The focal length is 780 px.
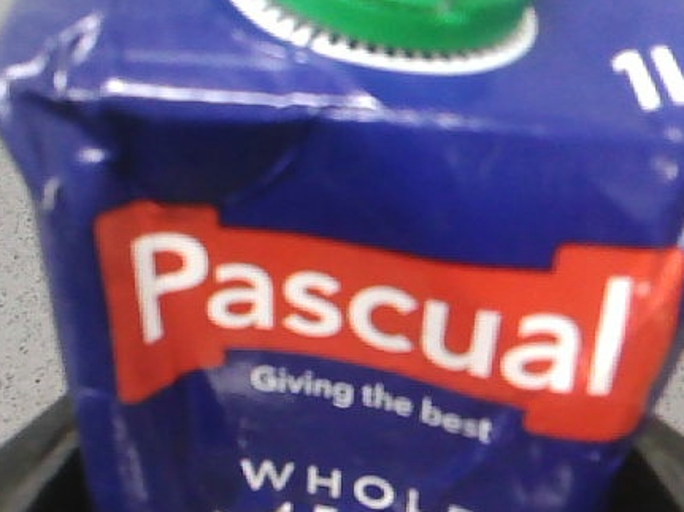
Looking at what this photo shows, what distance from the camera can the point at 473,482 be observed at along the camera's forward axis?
0.265 feet

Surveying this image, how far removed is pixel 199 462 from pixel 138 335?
0.72 inches

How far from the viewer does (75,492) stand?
0.087 m

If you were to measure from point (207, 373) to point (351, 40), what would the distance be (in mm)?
34

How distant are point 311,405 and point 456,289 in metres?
0.020

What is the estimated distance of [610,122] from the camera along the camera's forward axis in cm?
6.5

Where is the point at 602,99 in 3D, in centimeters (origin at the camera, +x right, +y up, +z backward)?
(2.2, 1.4, -6.7)

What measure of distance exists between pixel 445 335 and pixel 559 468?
0.020m

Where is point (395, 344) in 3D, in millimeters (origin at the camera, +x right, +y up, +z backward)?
(5, -8, -72)

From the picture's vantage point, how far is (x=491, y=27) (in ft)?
0.227

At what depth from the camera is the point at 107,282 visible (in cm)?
6.7

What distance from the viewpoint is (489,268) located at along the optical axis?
6.8 centimetres

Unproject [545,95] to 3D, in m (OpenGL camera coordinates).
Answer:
(0.017, 0.014, -0.067)

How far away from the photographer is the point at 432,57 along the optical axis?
2.69 inches

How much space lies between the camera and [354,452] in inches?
3.19

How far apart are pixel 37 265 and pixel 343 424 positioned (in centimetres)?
32.0

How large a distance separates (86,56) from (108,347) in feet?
0.085

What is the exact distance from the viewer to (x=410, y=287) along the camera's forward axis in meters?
0.069
